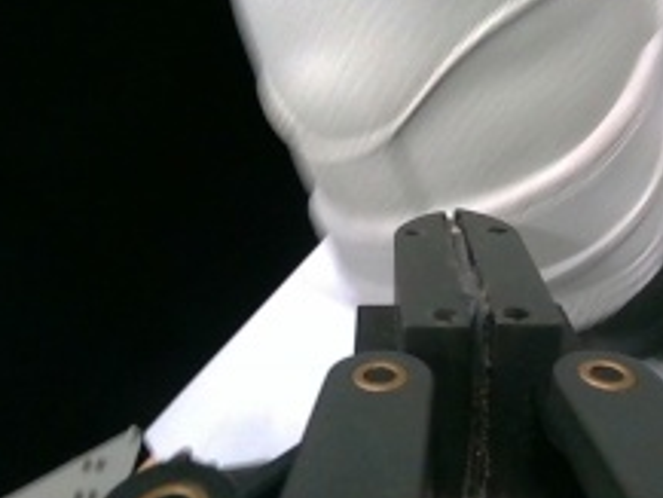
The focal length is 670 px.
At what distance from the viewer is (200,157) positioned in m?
1.29

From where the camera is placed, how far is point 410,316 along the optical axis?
0.08 meters

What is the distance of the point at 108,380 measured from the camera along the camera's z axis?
50.32 inches

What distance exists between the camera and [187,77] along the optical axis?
1236mm

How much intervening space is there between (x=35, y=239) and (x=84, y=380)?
0.886ft

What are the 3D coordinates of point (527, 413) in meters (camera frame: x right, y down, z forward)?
(0.023, 0.020, 0.078)

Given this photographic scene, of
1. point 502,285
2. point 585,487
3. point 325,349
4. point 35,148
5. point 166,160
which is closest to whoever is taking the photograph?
point 585,487

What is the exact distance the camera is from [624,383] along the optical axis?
6.8cm

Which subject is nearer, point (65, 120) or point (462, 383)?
point (462, 383)

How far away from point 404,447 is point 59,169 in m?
1.22

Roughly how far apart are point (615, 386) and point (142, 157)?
1.24 metres

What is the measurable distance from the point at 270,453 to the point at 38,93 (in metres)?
0.87

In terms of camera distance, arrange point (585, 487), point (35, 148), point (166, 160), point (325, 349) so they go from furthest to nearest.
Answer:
point (166, 160) → point (35, 148) → point (325, 349) → point (585, 487)

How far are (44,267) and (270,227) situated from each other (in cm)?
41.9

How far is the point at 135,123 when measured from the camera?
1.22 metres

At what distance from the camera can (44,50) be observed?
3.637 ft

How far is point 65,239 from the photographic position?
1.21 m

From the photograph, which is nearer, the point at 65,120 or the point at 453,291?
the point at 453,291

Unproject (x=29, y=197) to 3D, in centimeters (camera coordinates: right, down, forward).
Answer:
(-50.6, -8.9, 116.6)

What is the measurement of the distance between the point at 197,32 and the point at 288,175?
32.9 cm

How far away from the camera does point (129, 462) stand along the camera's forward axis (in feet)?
1.25

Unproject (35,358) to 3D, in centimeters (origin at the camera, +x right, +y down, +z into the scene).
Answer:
(-51.2, 19.1, 121.2)

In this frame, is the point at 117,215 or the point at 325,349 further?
the point at 117,215
